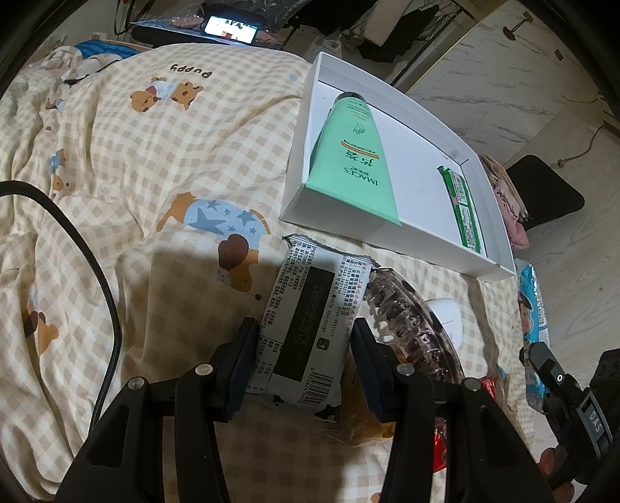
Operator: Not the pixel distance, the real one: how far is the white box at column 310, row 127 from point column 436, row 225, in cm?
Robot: I get 15.2 cm.
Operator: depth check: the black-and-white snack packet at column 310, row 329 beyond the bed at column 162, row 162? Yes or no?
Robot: no
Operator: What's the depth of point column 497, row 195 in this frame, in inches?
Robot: It's about 20.1 in away.
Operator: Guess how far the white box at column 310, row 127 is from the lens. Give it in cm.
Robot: I'd estimate 12.4 cm.
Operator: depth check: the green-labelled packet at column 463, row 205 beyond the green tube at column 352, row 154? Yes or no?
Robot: yes
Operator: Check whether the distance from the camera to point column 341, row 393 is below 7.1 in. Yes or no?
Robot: yes
